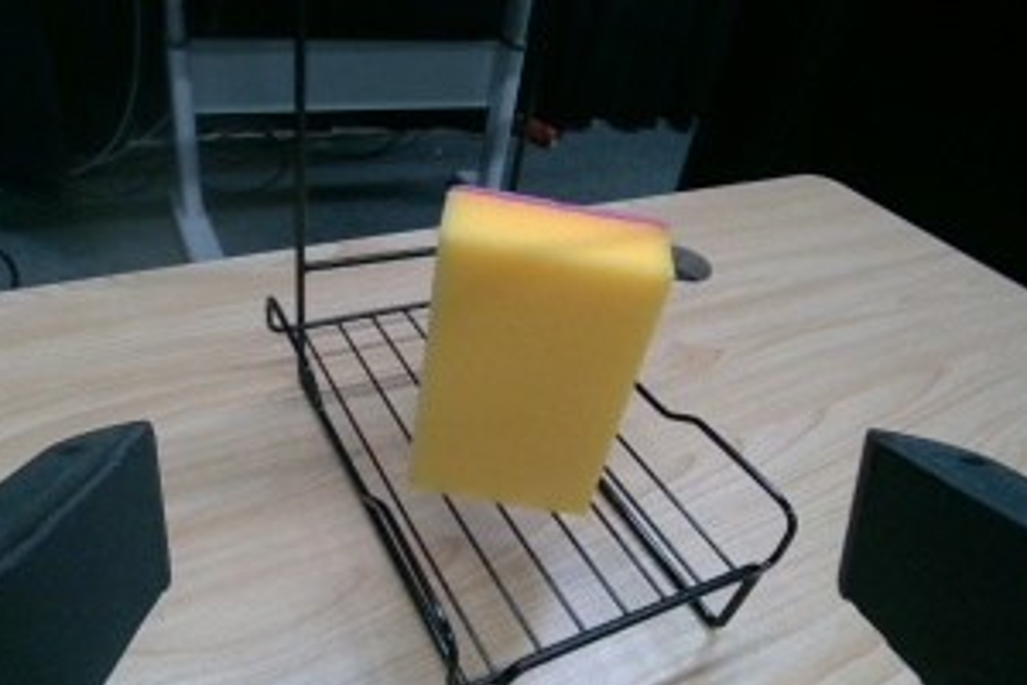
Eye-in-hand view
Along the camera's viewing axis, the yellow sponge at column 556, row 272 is 215 millimeters out.
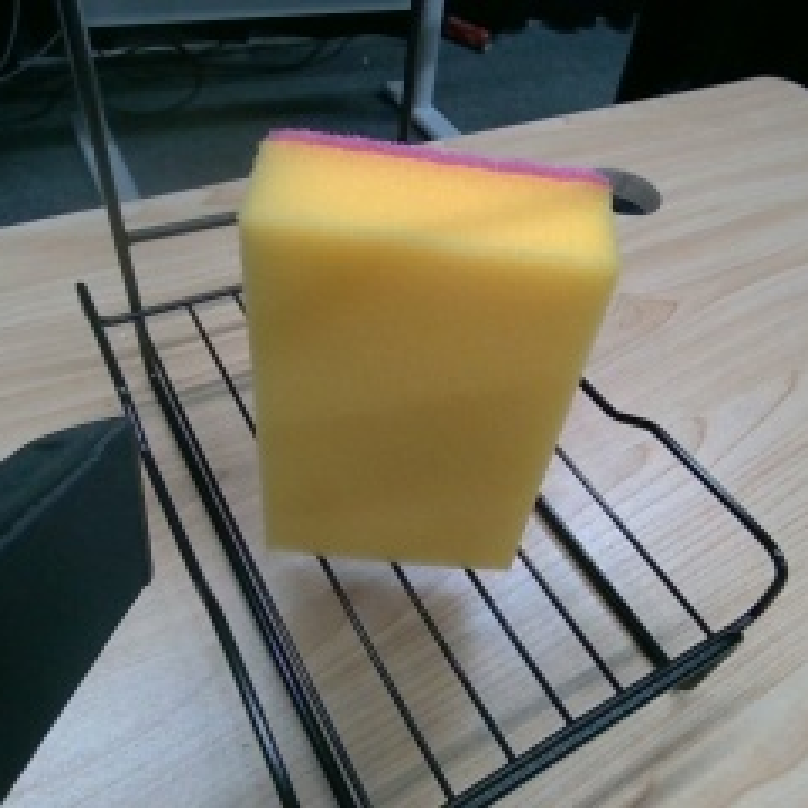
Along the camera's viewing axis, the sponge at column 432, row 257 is 130 millimeters out.
